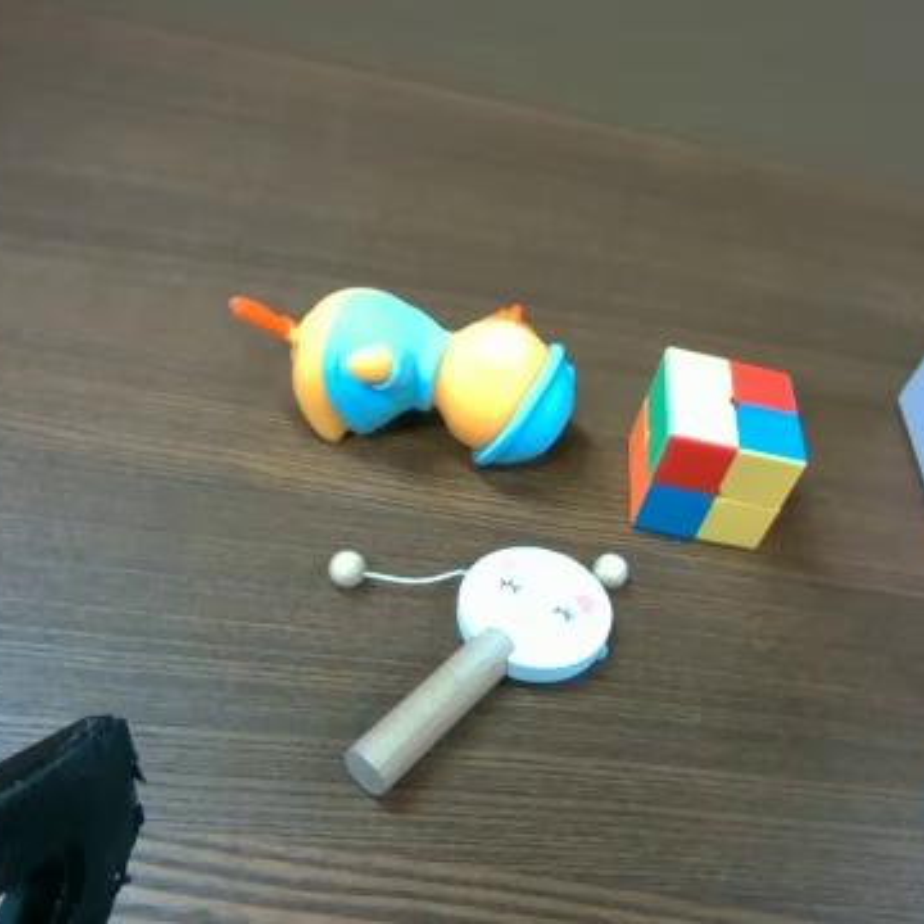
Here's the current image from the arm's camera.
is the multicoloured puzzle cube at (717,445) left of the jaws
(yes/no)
No

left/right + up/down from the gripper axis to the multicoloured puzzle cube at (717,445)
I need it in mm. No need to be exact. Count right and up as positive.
60, -46

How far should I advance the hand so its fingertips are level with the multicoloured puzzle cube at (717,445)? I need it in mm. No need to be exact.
185

